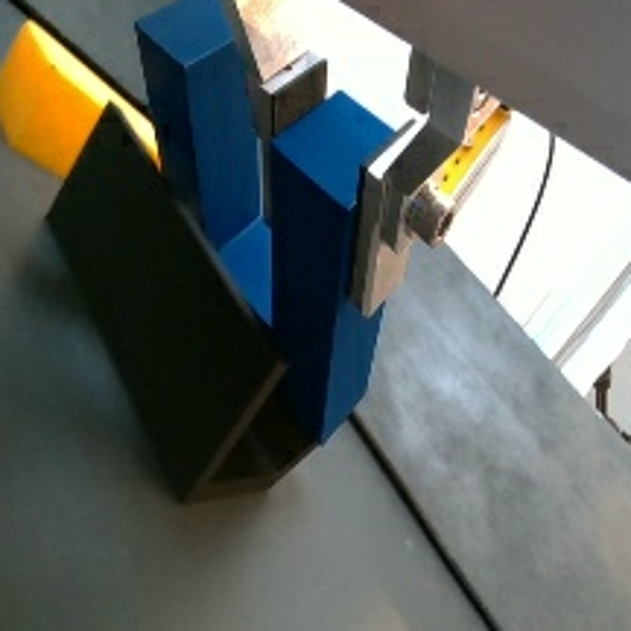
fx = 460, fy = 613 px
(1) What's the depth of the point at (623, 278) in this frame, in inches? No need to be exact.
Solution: 19 in.
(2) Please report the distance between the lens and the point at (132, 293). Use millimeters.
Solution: 167 mm.
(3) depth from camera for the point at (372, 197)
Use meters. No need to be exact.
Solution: 0.11 m.
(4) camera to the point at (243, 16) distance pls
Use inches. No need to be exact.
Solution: 4 in.
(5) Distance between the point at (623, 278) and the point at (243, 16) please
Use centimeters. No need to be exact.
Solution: 49 cm.
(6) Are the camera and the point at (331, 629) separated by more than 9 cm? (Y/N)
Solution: Y.
